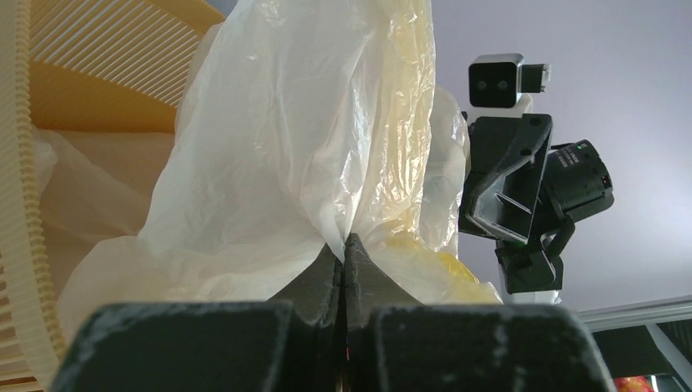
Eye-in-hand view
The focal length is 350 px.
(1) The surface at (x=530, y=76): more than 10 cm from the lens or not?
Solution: Yes
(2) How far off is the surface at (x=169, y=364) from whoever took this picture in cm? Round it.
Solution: Somewhere near 3 cm.
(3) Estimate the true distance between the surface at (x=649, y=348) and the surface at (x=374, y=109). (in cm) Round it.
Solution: Around 105 cm.
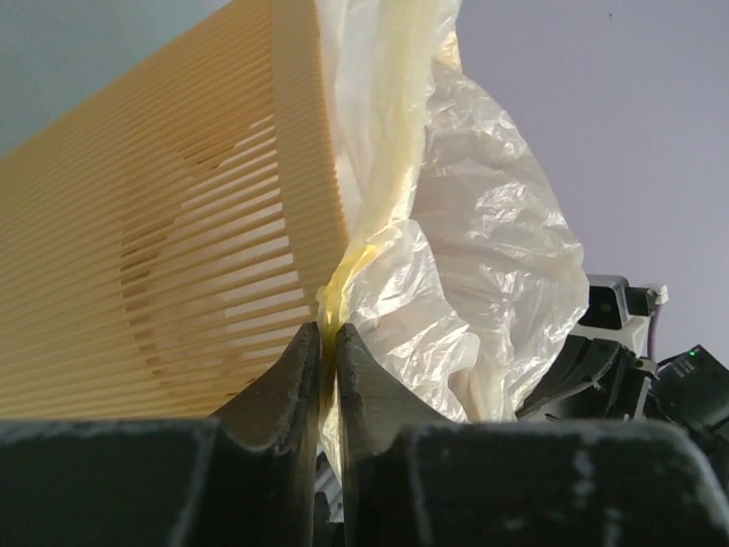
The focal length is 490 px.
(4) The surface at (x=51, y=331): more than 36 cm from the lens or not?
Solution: No
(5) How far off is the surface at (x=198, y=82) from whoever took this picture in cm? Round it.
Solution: Somewhere near 21 cm.
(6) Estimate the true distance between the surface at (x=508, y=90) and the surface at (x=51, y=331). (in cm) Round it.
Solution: Around 76 cm.
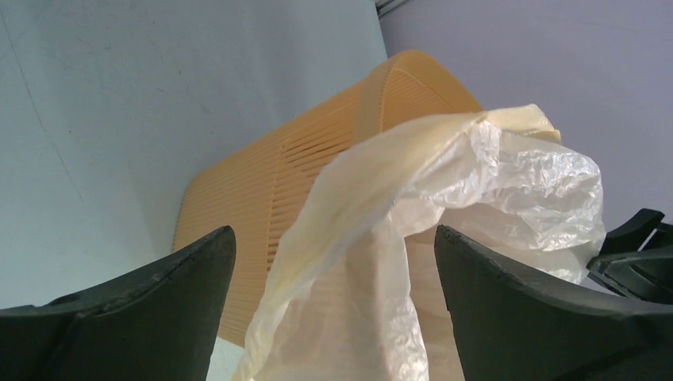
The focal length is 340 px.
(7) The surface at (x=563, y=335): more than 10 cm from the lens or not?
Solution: No
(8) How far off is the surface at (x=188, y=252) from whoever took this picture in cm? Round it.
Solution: Somewhere near 11 cm.
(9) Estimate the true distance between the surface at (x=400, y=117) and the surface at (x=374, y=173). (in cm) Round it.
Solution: Around 17 cm.
